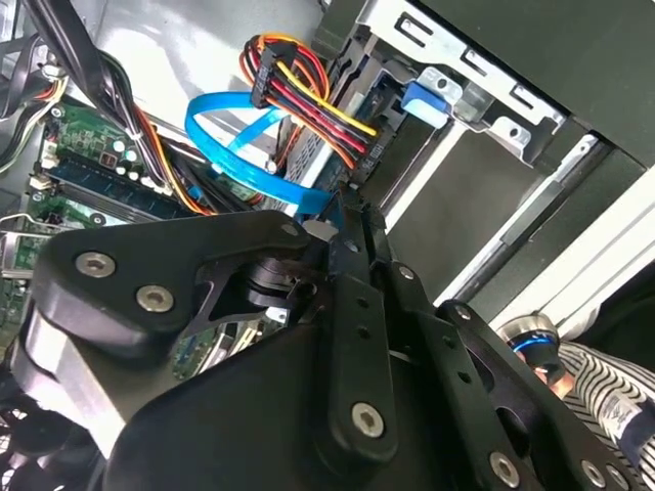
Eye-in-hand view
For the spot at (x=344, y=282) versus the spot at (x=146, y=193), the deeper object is the spot at (x=146, y=193).
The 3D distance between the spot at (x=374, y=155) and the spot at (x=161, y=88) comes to 20.2 cm.
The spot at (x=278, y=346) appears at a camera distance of 7.9 cm.
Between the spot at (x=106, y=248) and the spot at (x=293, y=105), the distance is 9.6 cm.
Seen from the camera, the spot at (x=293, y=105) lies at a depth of 15.1 cm.
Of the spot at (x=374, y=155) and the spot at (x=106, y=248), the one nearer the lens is the spot at (x=106, y=248).
